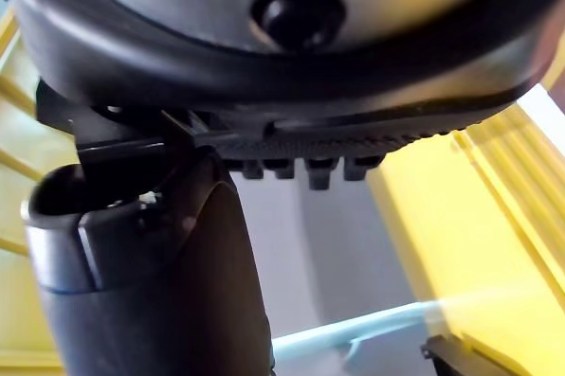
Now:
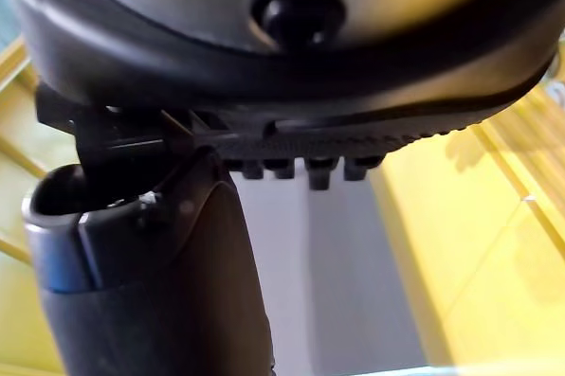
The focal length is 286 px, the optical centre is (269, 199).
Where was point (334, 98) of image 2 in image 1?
on the gripper
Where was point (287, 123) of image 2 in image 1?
on the gripper
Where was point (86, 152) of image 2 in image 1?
on the gripper
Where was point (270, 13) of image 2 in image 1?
on the gripper
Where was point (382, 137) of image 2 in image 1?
on the gripper
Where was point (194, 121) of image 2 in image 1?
on the gripper
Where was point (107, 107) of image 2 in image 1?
on the gripper
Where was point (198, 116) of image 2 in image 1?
on the gripper
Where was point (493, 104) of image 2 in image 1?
on the gripper
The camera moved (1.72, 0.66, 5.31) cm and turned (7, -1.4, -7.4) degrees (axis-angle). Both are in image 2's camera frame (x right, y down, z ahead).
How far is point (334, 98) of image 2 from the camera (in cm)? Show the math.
Match in image 1: it moves with the camera, so can't triangulate
Estimated depth ≈ 5.8 cm
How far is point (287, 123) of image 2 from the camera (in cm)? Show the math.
Match in image 1: it moves with the camera, so can't triangulate
Estimated depth ≈ 7.0 cm
